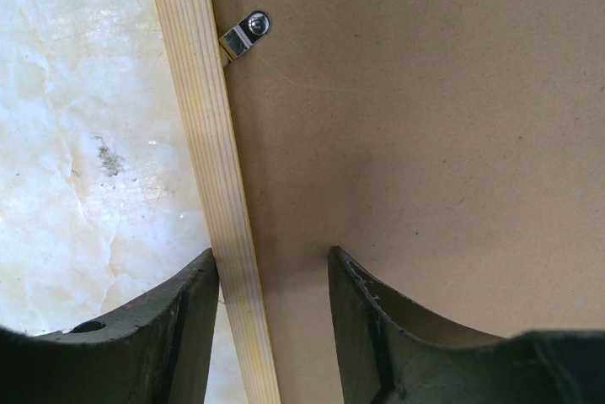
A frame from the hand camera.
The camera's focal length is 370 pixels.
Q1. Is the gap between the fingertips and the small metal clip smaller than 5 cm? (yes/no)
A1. No

